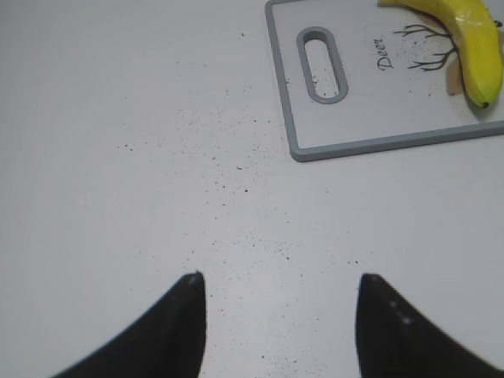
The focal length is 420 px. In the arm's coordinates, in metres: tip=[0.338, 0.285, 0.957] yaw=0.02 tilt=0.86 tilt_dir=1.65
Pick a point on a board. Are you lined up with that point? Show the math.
Board: at (292, 129)
Going straight down, the gripper lands at: (294, 375)
Gap right in the image: about 0.003 m
Gap up in the image: about 0.210 m
Image right, in the arm's axes = (cos(yaw), sin(yaw)) = (cos(0.02), sin(0.02)) = (1.000, 0.020)
Image up, in the arm's axes = (-sin(yaw), cos(yaw)) = (-0.020, 1.000)
Move = gap right * image right + gap up * image up = 0.003 * (1.000, 0.020) + 0.210 * (-0.020, 1.000) = (-0.001, 0.210) m
Target = tip + move = (0.338, 0.285) + (-0.001, 0.210) = (0.337, 0.495) m
Distance to move = sqrt((-0.001)^2 + 0.210^2) = 0.210 m
Lined up (within 0.02 m)? 0.210 >= 0.02, so no
